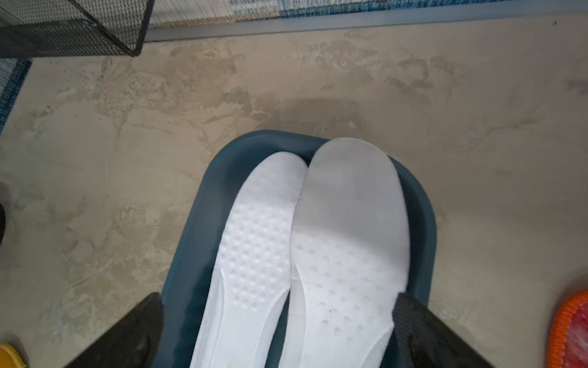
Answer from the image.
I want to know how far the spot at pixel (x=311, y=61) is from the camera. about 27.0 centimeters
Estimate the true distance between the spot at pixel (x=375, y=306) and the spot at pixel (x=276, y=227). about 8.3 centimeters
Along the viewing direction, how far away is the spot at pixel (x=206, y=304)? about 19.9 centimeters
When you look at this picture and think about how far things are from the camera, which would you say is nearer, the spot at pixel (x=165, y=264) or the spot at pixel (x=292, y=307)? the spot at pixel (x=292, y=307)
Compare the depth of the spot at pixel (x=375, y=306) and the spot at pixel (x=276, y=227). Which is farther? the spot at pixel (x=276, y=227)
What distance separates the spot at pixel (x=551, y=260) from the camera? about 18.9 centimeters
Based on this photo, what's the distance between the spot at pixel (x=206, y=304) and the spot at pixel (x=551, y=260)? about 26.5 centimeters
